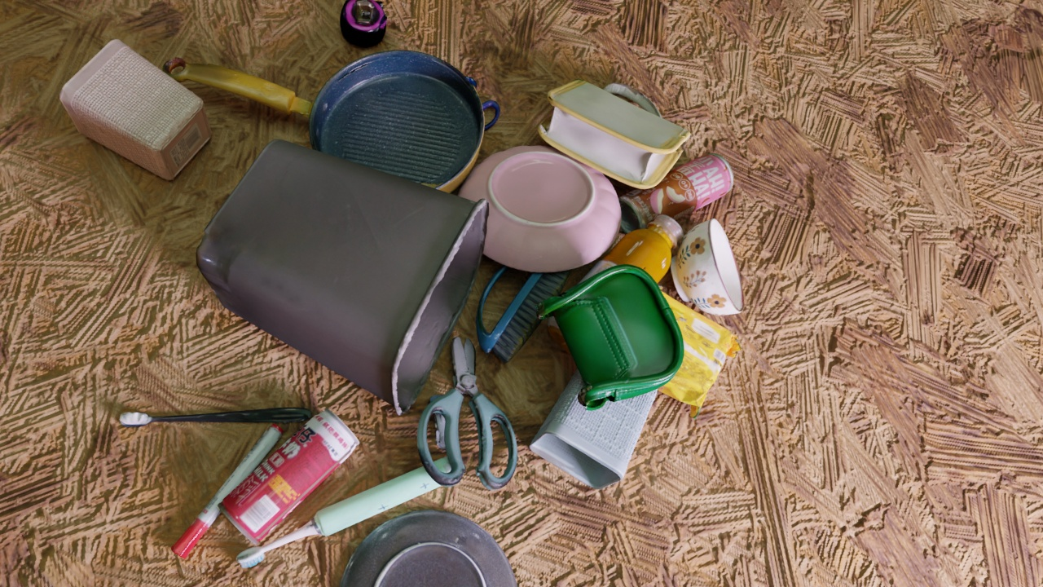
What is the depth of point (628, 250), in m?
0.807
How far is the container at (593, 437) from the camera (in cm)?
78.9
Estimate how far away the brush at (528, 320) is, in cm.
83.1
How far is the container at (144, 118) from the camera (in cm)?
79.9
